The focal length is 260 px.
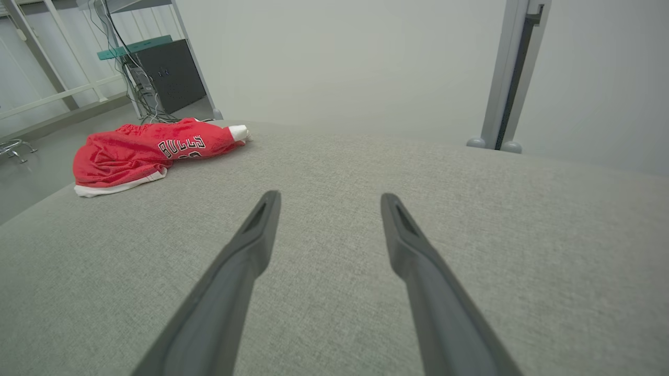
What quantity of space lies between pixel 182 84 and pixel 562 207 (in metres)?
2.373

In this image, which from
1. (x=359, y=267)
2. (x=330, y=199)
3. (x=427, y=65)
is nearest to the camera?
(x=359, y=267)

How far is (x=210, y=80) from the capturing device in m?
0.978

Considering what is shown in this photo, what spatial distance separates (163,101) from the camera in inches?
73.99

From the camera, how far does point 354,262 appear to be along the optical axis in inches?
7.71

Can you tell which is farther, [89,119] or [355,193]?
[89,119]

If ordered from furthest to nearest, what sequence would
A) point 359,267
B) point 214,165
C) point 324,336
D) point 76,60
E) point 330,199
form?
point 76,60 > point 214,165 > point 330,199 > point 359,267 > point 324,336

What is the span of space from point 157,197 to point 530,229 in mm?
397

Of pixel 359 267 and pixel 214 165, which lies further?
pixel 214 165

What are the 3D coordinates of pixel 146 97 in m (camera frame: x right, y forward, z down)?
(-1.397, 1.867, -0.650)

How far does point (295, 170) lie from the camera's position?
32.2cm

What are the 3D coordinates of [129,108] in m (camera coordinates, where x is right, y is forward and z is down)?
(-1.974, 2.406, -0.739)

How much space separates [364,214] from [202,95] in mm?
2359

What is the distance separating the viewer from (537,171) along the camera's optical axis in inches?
10.69

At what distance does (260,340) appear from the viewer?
0.161 metres

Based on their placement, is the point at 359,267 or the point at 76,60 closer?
the point at 359,267

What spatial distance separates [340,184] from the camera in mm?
284

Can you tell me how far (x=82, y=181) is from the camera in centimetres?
34.6

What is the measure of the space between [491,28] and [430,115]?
0.662 feet

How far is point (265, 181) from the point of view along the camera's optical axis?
1.006ft

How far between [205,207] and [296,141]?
181 millimetres

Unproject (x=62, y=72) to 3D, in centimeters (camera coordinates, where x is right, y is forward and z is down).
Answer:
(-244.8, 216.6, -101.0)

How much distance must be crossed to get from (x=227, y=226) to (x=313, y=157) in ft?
0.480
